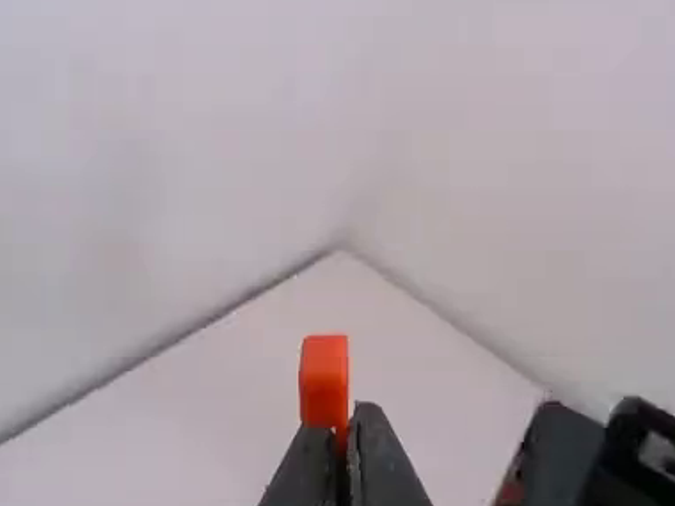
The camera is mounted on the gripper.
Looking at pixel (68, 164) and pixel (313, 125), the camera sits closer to pixel (68, 164).
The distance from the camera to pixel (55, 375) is 62.7 centimetres.
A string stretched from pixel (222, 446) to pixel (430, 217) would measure 49.2 centimetres.
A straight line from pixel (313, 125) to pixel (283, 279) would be 27.2 centimetres long.
